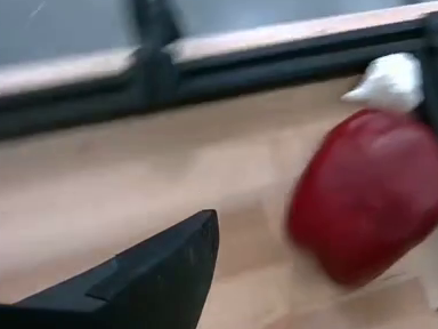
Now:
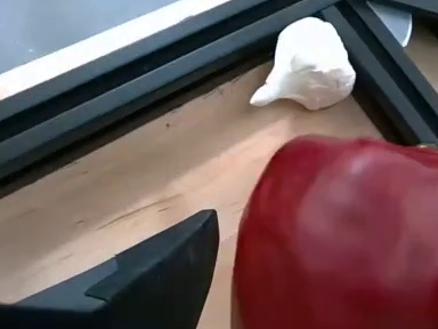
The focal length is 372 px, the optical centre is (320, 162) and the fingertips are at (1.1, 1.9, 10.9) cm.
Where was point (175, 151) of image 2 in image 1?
[288, 113]
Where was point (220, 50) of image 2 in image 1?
[334, 60]
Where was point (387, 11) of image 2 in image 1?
out of view
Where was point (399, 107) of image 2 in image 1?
out of view
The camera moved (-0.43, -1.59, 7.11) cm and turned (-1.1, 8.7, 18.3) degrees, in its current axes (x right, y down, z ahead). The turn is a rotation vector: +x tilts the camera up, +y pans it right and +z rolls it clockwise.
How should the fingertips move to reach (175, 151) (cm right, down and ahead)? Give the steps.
In image 1: (288, 113)
Lens distortion: small
Without the rotation = (288, 113) rotated by (1.1, -8.7, -18.3) degrees = (215, 126)
Parallax in x = 215 - 175 = 40 px
Pixels from centre = 215 - 320 = -105 px
Depth = (focal length * move right - pixels from centre * move ahead) / parallax = (372 * (-0.43) - (-105) * 7.11) / 40 = (-159.96 - (-746.55)) / 40 = 586.59 / 40 = 14.7 cm
Right of the camera = (x - centre x) * depth / focal length = (175 - 320) * 14.7 / 372 = -5.7 cm
Down from the camera = (y - centre y) * depth / focal length = (151 - 162) * 14.7 / 372 = -0.4 cm
Offset = (right, down, depth) - fingertips = (-5.7, -0.4, 14.7) - (1.1, 1.9, 10.9) = (-6.8, -2.3, 3.8) cm
Between the fingers? no
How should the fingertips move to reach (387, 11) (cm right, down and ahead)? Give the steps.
In image 1: out of view, so can't triangulate
Depth by eye ≈ 15.3 cm
Right of the camera = (x - centre x) * depth / focal length = (387 - 320) * 15.3 / 372 = 2.8 cm
Down from the camera = (y - centre y) * depth / focal length = (11 - 162) * 15.3 / 372 = -6.2 cm
Offset = (right, down, depth) - fingertips = (2.8, -6.2, 15.3) - (1.1, 1.9, 10.9) = (1.7, -8.1, 4.4) cm
Between the fingers? no
